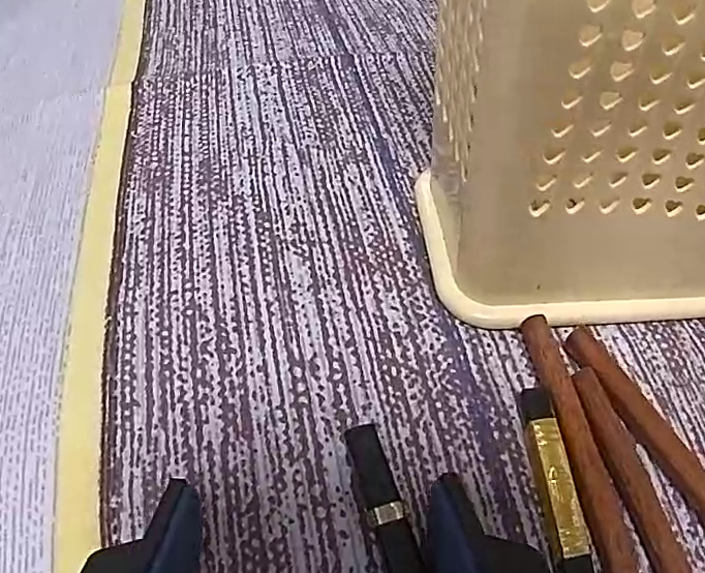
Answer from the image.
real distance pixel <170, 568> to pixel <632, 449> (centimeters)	9.9
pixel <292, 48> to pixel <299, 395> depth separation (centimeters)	11.0
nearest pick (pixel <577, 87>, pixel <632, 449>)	pixel <577, 87>
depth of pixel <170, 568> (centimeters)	9.3
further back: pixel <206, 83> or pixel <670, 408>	pixel <206, 83>
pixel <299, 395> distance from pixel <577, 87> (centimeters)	8.8
